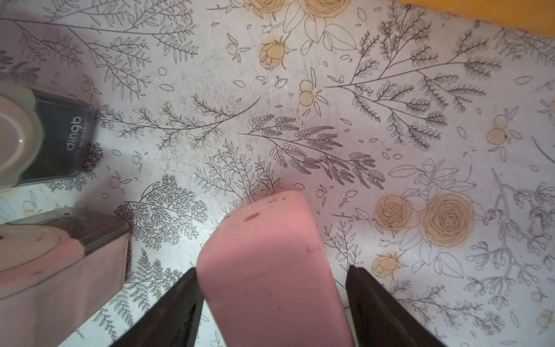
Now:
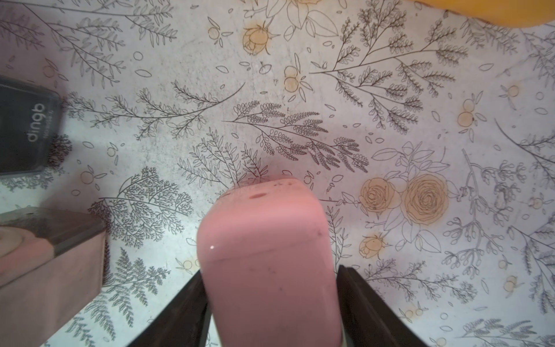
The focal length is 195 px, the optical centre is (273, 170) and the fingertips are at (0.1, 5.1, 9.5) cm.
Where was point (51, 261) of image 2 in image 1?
[82, 260]
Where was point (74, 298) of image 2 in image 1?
[100, 293]
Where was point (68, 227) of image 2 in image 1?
[97, 228]
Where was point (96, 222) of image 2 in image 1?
[121, 224]
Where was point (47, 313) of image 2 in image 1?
[77, 306]
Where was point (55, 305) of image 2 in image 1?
[84, 299]
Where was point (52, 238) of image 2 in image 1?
[83, 239]
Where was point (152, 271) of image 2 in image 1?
[168, 272]
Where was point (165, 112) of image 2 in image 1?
[185, 124]
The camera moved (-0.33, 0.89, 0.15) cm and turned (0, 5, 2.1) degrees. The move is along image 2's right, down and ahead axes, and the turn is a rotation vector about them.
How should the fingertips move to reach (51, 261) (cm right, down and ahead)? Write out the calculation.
Match in image 1: (82, 260)
Lens distortion: small
With the camera's turn undone = (82, 260) rotated by (0, -5, -2.1) degrees = (49, 277)
Disparity in y = 277 - 261 = 16 px
Pixels from centre = 277 - 170 = 107 px
Depth = (focal length · move down - pixels from centre · move ahead) / disparity = (195 · 0.89 - 107 · 0.15) / 16 = (173.55 - 16.05) / 16 = 157.5 / 16 = 9.8 cm
Right of the camera ≈ -11.2 cm
Down from the camera ≈ 4.3 cm
Offset = (right, down, depth) - fingertips = (-11.2, 4.3, 9.8) - (0.1, 5.1, 9.5) = (-11.3, -0.8, 0.3) cm
Is that point where the fingertips would close? no
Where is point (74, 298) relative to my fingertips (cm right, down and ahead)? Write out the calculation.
Match in image 1: (100, 293)
Lens distortion: small
With the camera's turn undone = (100, 293) rotated by (0, -5, -2.1) degrees = (72, 311)
Disparity in y = 311 - 298 = 13 px
Pixels from centre = 311 - 170 = 141 px
Depth = (focal length · move down - pixels from centre · move ahead) / disparity = (195 · 0.89 - 141 · 0.15) / 13 = (173.55 - 21.15) / 13 = 152.4 / 13 = 11.7 cm
Right of the camera ≈ -12.0 cm
Down from the camera ≈ 7.2 cm
Offset = (right, down, depth) - fingertips = (-12.0, 7.2, 11.7) - (0.1, 5.1, 9.5) = (-12.1, 2.1, 2.2) cm
Is that point where the fingertips would close? no
